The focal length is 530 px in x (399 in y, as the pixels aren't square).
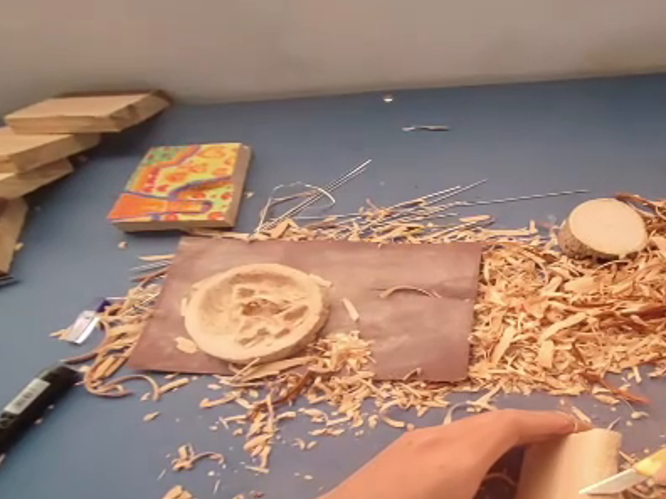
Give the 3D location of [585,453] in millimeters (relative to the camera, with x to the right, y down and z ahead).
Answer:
(105, 114, 193)

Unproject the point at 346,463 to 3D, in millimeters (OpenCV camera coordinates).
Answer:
(4, 163, 292)

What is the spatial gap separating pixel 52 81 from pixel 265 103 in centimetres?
18.2

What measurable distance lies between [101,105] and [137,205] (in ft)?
0.451

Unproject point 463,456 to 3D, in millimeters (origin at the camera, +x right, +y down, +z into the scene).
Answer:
(52, 115, 203)

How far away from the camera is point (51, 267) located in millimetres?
490

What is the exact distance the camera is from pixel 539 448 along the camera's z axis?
0.243m

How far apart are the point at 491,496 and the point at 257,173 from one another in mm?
393

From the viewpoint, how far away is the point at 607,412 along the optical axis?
26.2 cm

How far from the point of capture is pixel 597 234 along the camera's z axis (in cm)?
34.0

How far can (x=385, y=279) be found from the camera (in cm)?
37.4

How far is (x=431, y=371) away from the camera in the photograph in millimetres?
314

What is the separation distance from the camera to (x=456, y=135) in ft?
1.605

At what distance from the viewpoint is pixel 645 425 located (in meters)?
0.249

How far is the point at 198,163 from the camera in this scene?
50.6 cm
